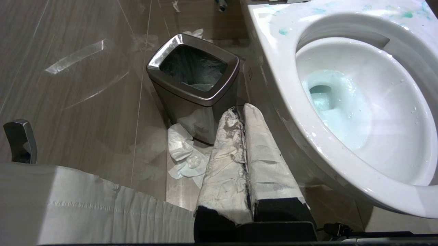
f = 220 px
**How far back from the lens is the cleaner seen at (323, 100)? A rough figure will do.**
656 mm.

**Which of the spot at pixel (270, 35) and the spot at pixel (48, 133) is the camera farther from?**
The spot at pixel (270, 35).

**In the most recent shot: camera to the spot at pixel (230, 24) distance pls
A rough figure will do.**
1015 mm.

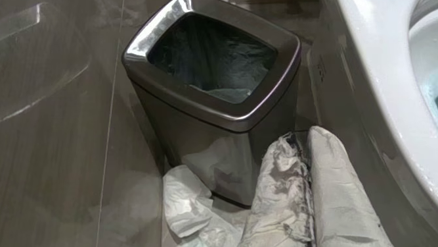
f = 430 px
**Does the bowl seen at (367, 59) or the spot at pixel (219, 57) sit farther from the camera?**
The spot at pixel (219, 57).

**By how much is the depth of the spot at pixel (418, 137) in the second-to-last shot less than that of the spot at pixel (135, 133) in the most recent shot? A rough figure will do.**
291 mm.

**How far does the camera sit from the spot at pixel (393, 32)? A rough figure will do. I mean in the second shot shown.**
469 mm.

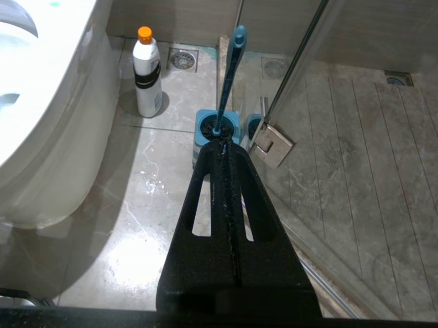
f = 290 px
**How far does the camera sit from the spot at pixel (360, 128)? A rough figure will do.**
387 mm.

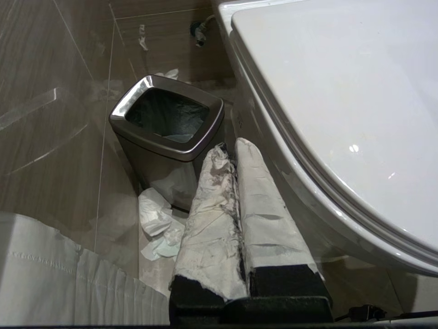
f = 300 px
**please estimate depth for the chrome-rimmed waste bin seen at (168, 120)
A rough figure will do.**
799 mm.

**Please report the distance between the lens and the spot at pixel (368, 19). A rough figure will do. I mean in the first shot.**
505 mm.

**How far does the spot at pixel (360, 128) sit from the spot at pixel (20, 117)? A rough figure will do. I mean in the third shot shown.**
443 mm.

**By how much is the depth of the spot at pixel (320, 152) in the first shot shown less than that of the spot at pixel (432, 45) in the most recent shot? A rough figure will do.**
142 mm.

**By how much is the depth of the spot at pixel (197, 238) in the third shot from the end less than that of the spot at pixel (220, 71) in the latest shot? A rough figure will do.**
358 mm.

